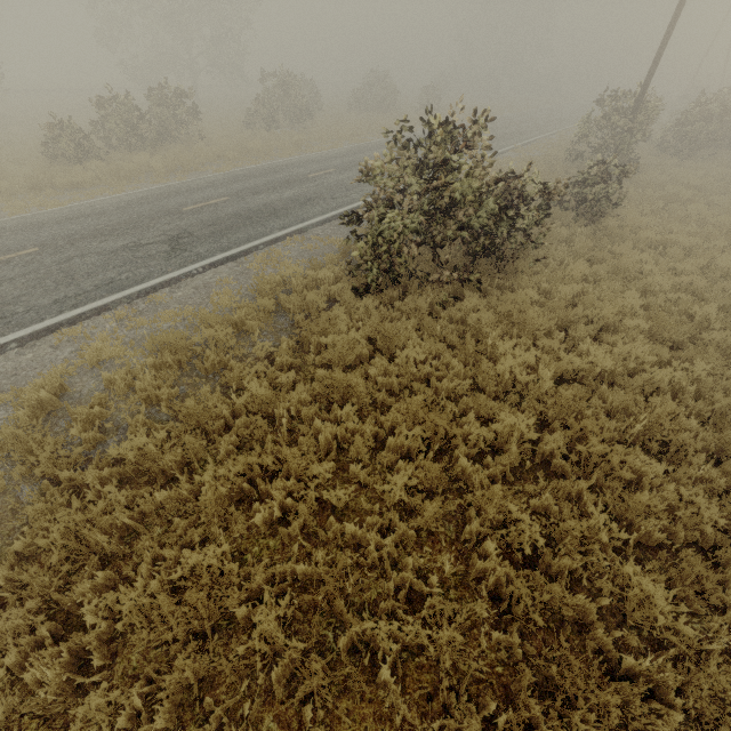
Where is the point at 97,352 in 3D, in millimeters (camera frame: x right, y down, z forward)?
(-4637, -227, 6328)

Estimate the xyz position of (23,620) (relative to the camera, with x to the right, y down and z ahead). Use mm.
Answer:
(-3173, 2368, 3391)

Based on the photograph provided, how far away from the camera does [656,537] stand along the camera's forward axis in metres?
4.22

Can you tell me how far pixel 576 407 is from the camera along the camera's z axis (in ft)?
18.6

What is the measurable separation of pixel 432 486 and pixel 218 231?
31.3 feet

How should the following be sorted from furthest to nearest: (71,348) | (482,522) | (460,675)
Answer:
(71,348) > (482,522) > (460,675)

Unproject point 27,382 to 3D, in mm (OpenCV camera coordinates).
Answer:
(-5551, 272, 6012)

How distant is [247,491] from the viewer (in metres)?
4.68

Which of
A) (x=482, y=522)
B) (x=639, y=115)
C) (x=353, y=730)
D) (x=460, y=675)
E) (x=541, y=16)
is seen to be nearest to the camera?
(x=353, y=730)

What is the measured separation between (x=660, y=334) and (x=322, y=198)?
11.1 meters

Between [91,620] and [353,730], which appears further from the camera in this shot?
[91,620]

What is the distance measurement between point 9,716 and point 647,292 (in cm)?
1243

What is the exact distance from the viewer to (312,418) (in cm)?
573

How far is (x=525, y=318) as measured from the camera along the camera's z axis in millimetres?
7262

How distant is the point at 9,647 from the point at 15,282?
7735 mm

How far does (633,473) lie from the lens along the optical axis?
500 centimetres

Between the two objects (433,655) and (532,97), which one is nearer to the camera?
(433,655)

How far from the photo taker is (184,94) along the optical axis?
19047mm

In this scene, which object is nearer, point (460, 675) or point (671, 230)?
point (460, 675)

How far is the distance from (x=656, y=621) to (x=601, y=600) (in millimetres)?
531
